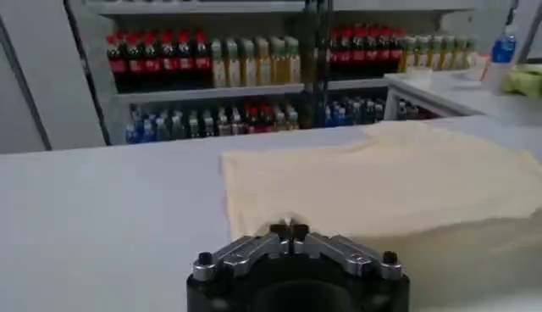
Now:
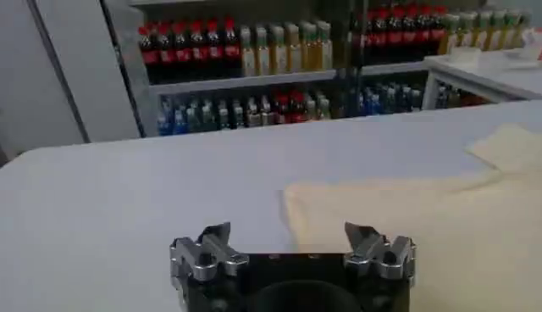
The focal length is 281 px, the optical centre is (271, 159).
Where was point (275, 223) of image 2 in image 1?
[228, 226]
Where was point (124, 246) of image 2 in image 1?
[75, 250]
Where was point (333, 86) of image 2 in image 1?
[301, 100]
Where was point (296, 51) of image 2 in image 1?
[266, 65]
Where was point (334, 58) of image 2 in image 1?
[301, 73]
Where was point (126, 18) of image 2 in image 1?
[94, 26]
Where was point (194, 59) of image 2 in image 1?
[164, 70]
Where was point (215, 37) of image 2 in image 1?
[185, 49]
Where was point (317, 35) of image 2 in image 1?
[286, 50]
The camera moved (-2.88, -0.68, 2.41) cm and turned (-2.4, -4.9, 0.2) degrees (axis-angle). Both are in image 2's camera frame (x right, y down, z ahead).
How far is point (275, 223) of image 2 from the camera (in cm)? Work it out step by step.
In image 1: (228, 226)
Lens distortion: small
Corrected for the turn = (228, 226) rotated by (2.4, 4.9, -0.2) degrees = (253, 213)
Parallax in x = 253 - 275 = -22 px
Pixels from centre = 253 - 271 = -18 px
Depth = (focal length * move right - pixels from centre * move ahead) / parallax = (281 * (-2.88) - (-18) * 2.41) / (-22) = (-809.28 - (-43.38)) / (-22) = -765.9 / (-22) = 34.8 cm
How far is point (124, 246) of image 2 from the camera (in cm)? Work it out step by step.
In image 1: (75, 250)
Lens distortion: small
Corrected for the turn = (75, 250) rotated by (2.4, 4.9, -0.2) degrees = (111, 233)
Parallax in x = 111 - 124 = -13 px
Pixels from centre = 111 - 271 = -160 px
Depth = (focal length * move right - pixels from centre * move ahead) / parallax = (281 * (-2.88) - (-160) * 2.41) / (-13) = (-809.28 - (-385.6)) / (-13) = -423.68 / (-13) = 32.6 cm
